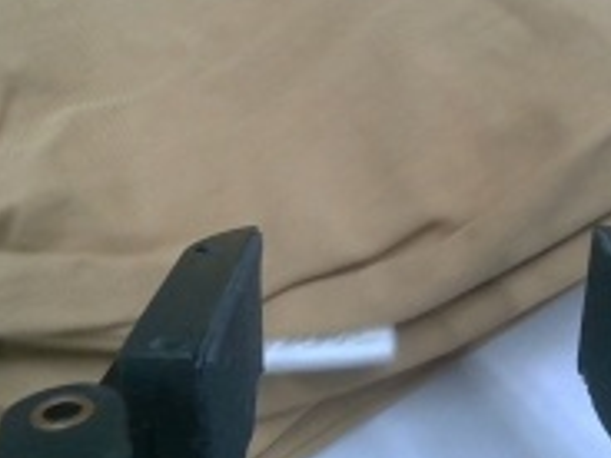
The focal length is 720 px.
Identify the one closer to the camera: the spot at (383, 134) or the spot at (207, 260).
It's the spot at (207, 260).

quick check: the spot at (436, 300) or the spot at (436, 94) closer to cam?
It looks like the spot at (436, 300) is nearer.

From the camera, how far is the spot at (479, 180)? No need to be exact.
13 centimetres or so.

What depth would a depth sensor at the camera report for the spot at (124, 306)? No need to be exact.
I'd estimate 14 centimetres.

What distance separates the spot at (489, 376) from the spot at (207, 260)? No need to be exact.
roughly 7 centimetres

Let me know the depth of the spot at (489, 376). No need to be exact.
It's roughly 14 centimetres from the lens.

